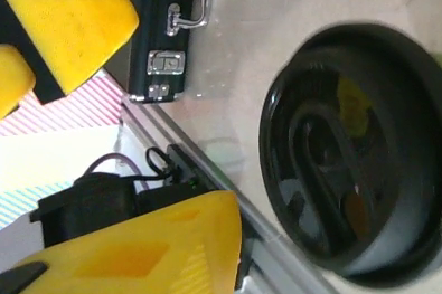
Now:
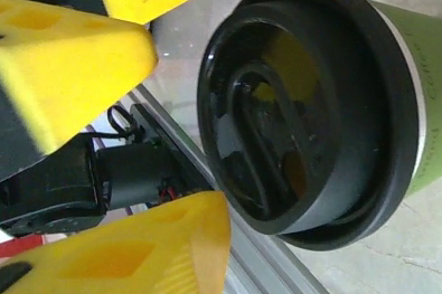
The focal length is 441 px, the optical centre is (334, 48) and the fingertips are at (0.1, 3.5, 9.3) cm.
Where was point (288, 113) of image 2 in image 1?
[347, 154]
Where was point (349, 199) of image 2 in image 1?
[410, 239]
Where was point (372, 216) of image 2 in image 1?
[431, 256]
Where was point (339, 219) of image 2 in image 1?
[400, 260]
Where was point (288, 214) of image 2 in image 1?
[348, 253]
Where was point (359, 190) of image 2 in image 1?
[419, 230]
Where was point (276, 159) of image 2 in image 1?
[336, 199]
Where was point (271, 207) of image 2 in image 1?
[332, 246]
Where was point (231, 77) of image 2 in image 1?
[291, 120]
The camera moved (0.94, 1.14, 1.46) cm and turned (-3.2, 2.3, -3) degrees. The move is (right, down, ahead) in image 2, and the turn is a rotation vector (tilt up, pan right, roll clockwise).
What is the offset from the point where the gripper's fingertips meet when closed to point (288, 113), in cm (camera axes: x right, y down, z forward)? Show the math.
Same point in image 1: (347, 154)
Lens distortion: small
Corrected for the turn = (347, 154) rotated by (3.2, -2.3, 3) degrees = (324, 128)
Disparity in x = 324 - 288 = 36 px
Pixels from centre = 324 - 334 = -10 px
Depth = (focal length * move right - pixels from centre * move ahead) / disparity = (441 * 0.94 - (-10) * 1.46) / 36 = (414.54 - (-14.6)) / 36 = 429.14 / 36 = 11.9 cm
Right of the camera = (x - centre x) * depth / focal length = (288 - 334) * 11.9 / 441 = -1.2 cm
Down from the camera = (y - centre y) * depth / focal length = (113 - 48) * 11.9 / 441 = 1.8 cm
From the fingertips = (right, down, depth) - fingertips = (-1.2, 1.8, 11.9) - (0.1, 3.5, 9.3) = (-1.3, -1.7, 2.6) cm
Between the fingers? no
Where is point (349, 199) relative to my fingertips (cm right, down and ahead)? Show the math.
Same point in image 1: (410, 239)
Lens distortion: small
Corrected for the turn = (410, 239) rotated by (3.2, -2.3, 3) degrees = (381, 213)
Disparity in x = 381 - 349 = 32 px
Pixels from centre = 381 - 334 = 47 px
Depth = (focal length * move right - pixels from centre * move ahead) / disparity = (441 * 0.94 - 47 * 1.46) / 32 = (414.54 - 68.62) / 32 = 345.92 / 32 = 10.8 cm
Right of the camera = (x - centre x) * depth / focal length = (349 - 334) * 10.8 / 441 = 0.4 cm
Down from the camera = (y - centre y) * depth / focal length = (199 - 48) * 10.8 / 441 = 3.7 cm
From the fingertips = (right, down, depth) - fingertips = (0.4, 3.7, 10.8) - (0.1, 3.5, 9.3) = (0.3, 0.2, 1.5) cm
Between the fingers? maybe
